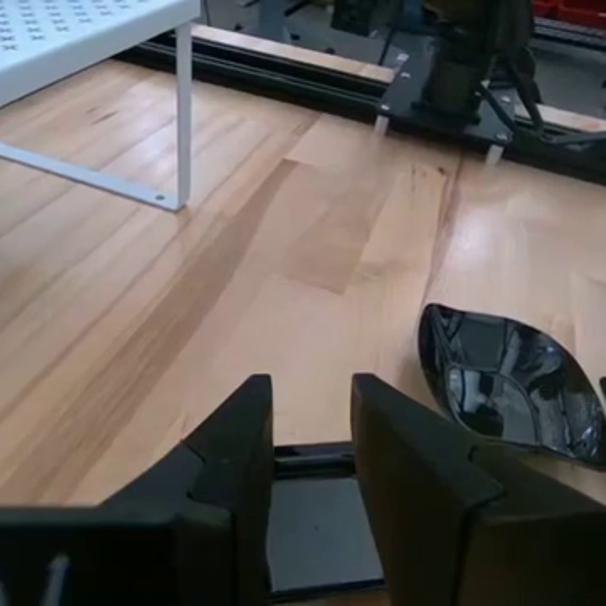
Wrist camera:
my fingertips and the black plate at (310,515), less than 6.4 cm apart? Write 1 for yes and 0 for no. 0
